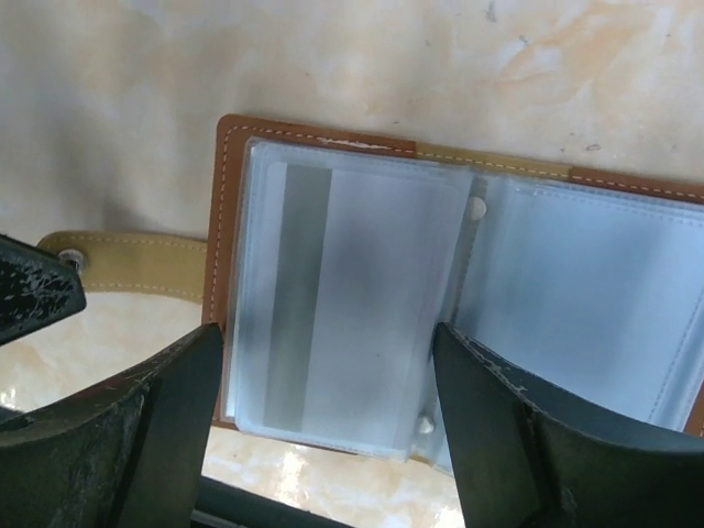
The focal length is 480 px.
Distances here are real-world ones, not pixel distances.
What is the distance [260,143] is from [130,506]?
9.8 centimetres

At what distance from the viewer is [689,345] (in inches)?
5.57

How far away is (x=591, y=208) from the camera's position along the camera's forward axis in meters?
0.136

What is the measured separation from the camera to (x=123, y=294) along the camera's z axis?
16.4cm

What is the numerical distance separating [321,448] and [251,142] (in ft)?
0.352

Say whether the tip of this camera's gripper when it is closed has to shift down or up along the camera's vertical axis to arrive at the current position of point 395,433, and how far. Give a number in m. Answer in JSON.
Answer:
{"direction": "down", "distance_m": 0.034}

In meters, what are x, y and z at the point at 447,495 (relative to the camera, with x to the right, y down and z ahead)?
(0.034, 0.083, 0.169)

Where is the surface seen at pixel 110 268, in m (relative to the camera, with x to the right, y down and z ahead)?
(-0.083, 0.002, 0.160)

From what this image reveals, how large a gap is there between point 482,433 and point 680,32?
0.116 meters

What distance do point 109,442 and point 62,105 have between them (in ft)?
0.405

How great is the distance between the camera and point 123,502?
0.078 meters

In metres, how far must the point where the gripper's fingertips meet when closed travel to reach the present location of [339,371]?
0.013

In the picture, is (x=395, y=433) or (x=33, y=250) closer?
(x=33, y=250)

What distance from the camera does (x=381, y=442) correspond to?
0.156 m

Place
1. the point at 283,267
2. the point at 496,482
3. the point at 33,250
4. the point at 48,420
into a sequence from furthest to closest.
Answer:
the point at 283,267
the point at 33,250
the point at 496,482
the point at 48,420

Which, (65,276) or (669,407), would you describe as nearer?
(65,276)

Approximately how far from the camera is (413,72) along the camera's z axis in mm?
136

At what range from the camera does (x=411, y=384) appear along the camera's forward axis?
0.493 feet

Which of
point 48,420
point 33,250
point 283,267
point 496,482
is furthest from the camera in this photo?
point 283,267

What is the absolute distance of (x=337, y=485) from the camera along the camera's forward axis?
173 mm

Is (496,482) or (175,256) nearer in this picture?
(496,482)

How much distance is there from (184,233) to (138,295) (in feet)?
0.096

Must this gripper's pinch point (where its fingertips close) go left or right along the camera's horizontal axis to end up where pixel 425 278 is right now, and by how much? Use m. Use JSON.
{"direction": "right", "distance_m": 0.029}

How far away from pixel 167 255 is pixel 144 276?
1.2 cm

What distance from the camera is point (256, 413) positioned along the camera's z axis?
15.8 cm

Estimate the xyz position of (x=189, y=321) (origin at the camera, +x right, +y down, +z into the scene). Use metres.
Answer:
(-0.056, 0.020, 0.164)

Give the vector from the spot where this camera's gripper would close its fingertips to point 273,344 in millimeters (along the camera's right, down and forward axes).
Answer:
(-18, 4, 3)
